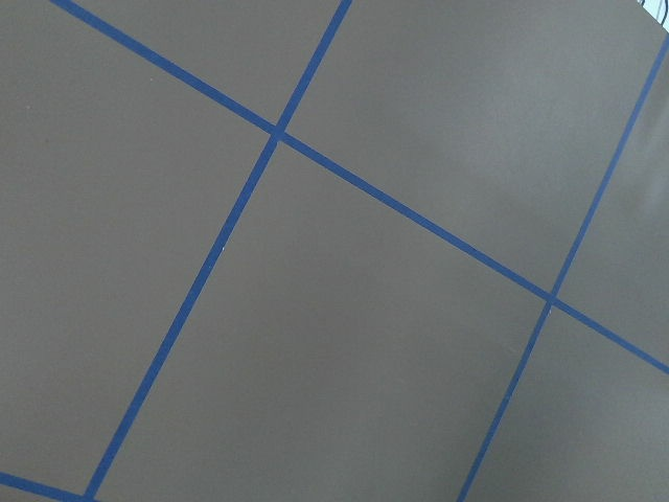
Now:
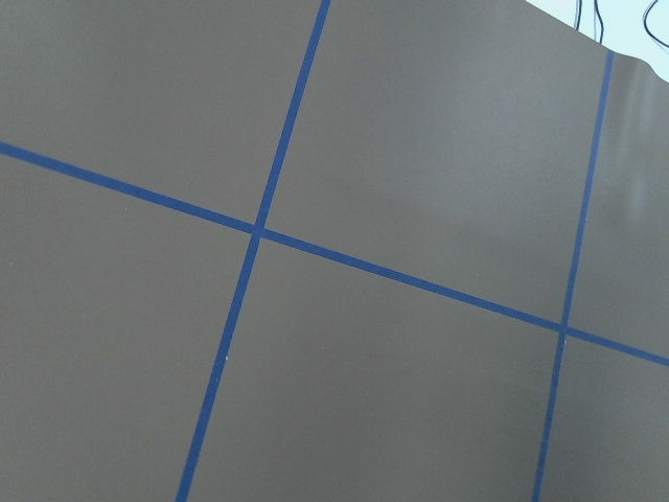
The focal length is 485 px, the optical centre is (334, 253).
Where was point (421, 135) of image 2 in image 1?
[460, 75]
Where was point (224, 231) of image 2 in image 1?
[244, 125]
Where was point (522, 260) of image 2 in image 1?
[528, 224]
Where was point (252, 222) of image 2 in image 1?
[274, 123]
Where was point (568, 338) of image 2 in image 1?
[553, 308]
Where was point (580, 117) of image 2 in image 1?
[622, 95]
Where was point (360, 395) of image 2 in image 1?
[343, 315]
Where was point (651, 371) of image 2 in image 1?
[624, 359]
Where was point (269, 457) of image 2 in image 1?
[245, 352]
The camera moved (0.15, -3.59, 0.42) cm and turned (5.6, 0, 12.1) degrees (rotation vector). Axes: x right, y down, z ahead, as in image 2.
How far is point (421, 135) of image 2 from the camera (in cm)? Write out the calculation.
In image 1: (460, 75)
Lens distortion: small
With the camera's turn undone = (460, 75) rotated by (-5.6, 0, -12.1) degrees = (422, 105)
Parallax in y = 105 - 135 = -30 px
Pixels from centre = 105 - 253 = -148 px
Depth = (focal length * move down - pixels from centre * move ahead) / parallax = (485 * (-3.59) - (-148) * 0.42) / (-30) = (-1741.15 - (-62.16)) / (-30) = -1678.99 / (-30) = 56.0 cm
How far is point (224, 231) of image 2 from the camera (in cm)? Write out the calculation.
In image 1: (244, 125)
Lens distortion: small
With the camera's turn undone = (244, 125) rotated by (-5.6, 0, -12.1) degrees = (226, 195)
Parallax in y = 195 - 231 = -36 px
Pixels from centre = 195 - 253 = -58 px
Depth = (focal length * move down - pixels from centre * move ahead) / parallax = (485 * (-3.59) - (-58) * 0.42) / (-36) = (-1741.15 - (-24.36)) / (-36) = -1716.79 / (-36) = 47.7 cm
